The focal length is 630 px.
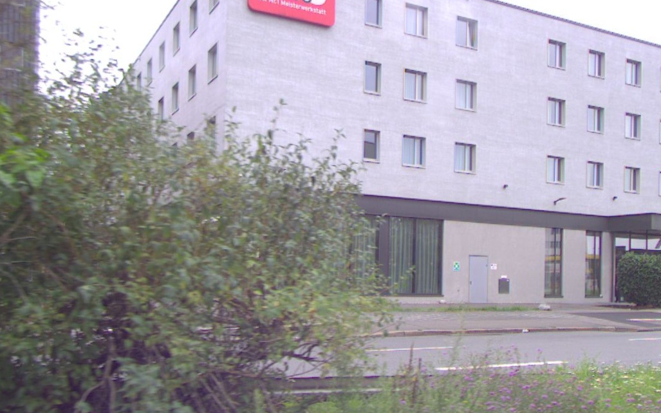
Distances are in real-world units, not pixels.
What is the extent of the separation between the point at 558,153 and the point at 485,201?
6.09 metres

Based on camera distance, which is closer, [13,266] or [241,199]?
[13,266]

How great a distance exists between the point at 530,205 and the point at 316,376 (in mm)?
31976

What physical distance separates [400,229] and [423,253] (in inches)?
120

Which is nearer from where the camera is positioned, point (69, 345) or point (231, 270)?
point (69, 345)

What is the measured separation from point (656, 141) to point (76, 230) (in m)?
43.6

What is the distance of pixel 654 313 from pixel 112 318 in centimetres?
2805

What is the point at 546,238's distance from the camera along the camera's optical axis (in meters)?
35.9

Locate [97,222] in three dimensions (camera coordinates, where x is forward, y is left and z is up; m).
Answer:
(3.41, 1.27, -0.09)

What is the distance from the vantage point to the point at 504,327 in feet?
66.0

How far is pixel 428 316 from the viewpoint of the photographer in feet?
69.0

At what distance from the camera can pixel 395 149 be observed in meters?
31.3

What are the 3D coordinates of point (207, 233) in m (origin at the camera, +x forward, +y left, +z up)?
(3.87, 0.76, -0.16)

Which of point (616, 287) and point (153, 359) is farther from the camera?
point (616, 287)

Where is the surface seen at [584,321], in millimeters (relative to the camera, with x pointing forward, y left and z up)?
(22072, -8767, -3857)

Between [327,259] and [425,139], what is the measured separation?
2875cm

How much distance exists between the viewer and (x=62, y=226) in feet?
10.0

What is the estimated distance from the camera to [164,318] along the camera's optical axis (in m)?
3.02

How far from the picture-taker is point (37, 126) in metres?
3.41

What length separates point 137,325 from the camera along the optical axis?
9.55 ft

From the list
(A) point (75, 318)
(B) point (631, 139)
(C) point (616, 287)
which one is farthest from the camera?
(B) point (631, 139)

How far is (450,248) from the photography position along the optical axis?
32.5 m

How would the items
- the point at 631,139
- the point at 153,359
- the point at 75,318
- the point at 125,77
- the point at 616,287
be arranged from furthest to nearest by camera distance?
the point at 631,139 > the point at 616,287 > the point at 125,77 > the point at 153,359 > the point at 75,318
